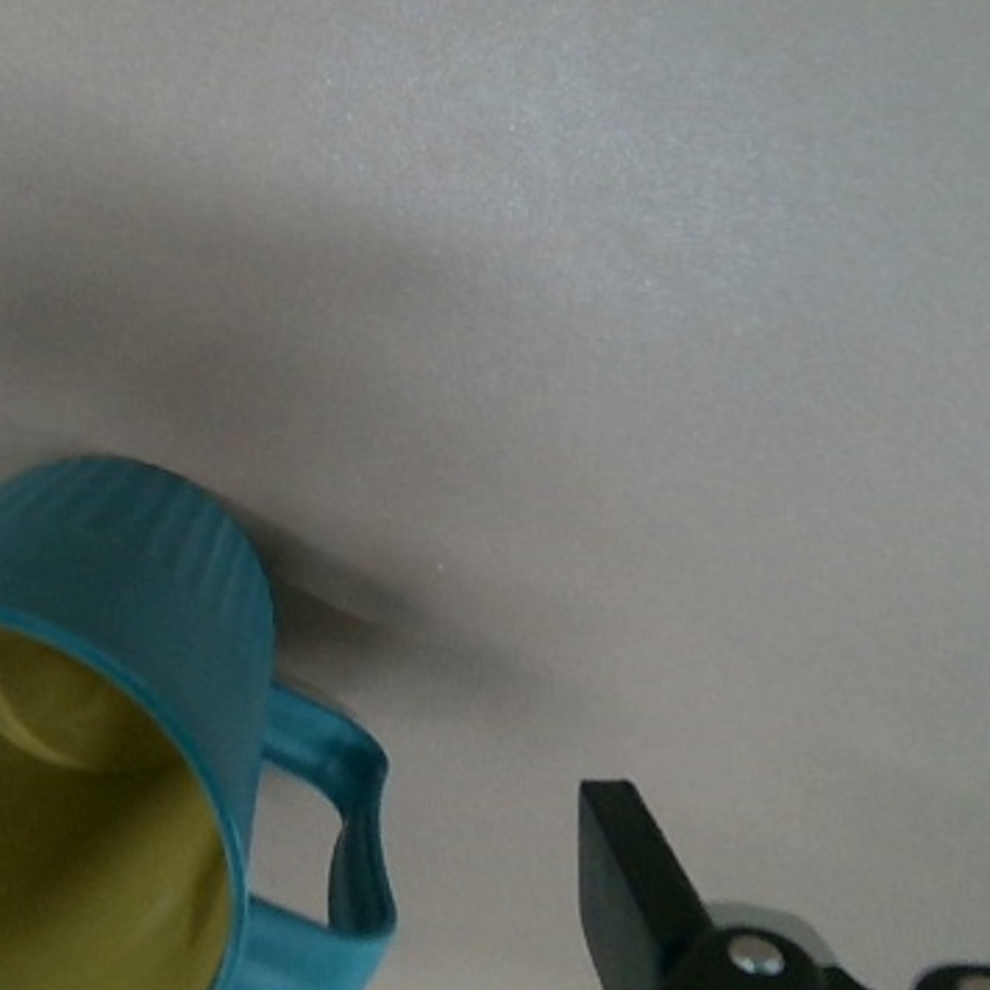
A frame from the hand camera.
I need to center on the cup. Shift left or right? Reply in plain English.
The cup lies to the gripper's left.
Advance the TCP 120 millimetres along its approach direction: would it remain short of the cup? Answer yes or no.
No.
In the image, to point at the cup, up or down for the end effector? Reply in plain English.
As shown by the wrist cam, the gripper reaches the cup in aim by moving down.
